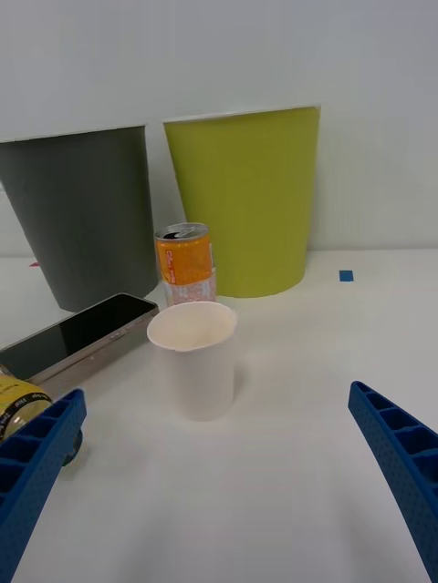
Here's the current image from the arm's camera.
depth of the point at (x=361, y=522): 21.5cm
depth of the point at (x=350, y=358): 35.2cm
depth of the point at (x=392, y=477): 10.6cm
depth of the point at (x=136, y=383): 35.1cm
depth of the point at (x=245, y=30): 48.2cm
depth of the point at (x=110, y=499): 24.5cm
